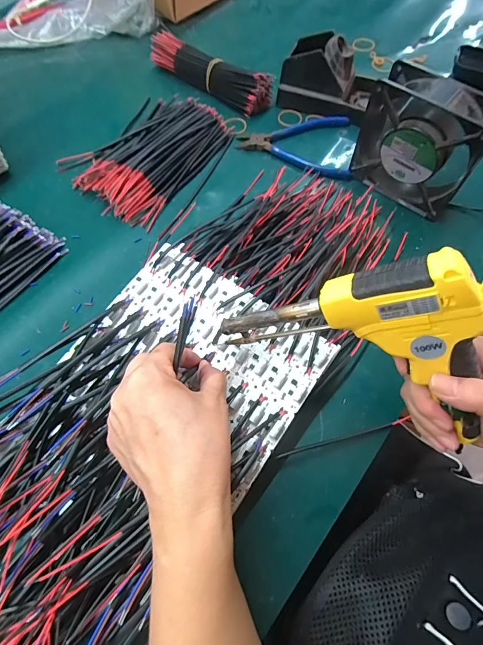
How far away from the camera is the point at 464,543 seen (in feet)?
0.88

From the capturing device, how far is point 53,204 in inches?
16.91

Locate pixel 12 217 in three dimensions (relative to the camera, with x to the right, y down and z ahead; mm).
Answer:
(-253, -115, 388)

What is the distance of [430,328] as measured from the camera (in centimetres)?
20.5

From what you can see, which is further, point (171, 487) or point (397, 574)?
point (397, 574)

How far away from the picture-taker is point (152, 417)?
20.6 cm

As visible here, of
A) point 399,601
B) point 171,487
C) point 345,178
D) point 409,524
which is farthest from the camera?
point 345,178

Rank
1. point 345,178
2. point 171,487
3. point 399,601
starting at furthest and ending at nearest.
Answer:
point 345,178, point 399,601, point 171,487

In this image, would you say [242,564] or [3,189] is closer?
[242,564]

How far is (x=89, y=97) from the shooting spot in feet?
1.73

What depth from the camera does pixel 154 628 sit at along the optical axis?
0.19 metres

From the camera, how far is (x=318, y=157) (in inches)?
18.23

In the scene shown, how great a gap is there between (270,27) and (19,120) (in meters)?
0.44

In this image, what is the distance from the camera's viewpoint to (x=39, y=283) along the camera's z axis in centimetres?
37.5

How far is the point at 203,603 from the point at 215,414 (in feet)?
0.32

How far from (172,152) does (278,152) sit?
13.5cm

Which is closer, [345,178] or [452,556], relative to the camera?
[452,556]

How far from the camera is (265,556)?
27.3 centimetres

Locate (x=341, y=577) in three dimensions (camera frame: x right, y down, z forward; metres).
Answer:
(0.080, 0.205, 0.283)

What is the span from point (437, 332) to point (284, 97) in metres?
0.43

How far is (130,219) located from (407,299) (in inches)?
12.71

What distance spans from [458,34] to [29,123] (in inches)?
26.71

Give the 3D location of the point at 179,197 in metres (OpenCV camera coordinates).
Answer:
(-0.075, -0.150, 0.422)
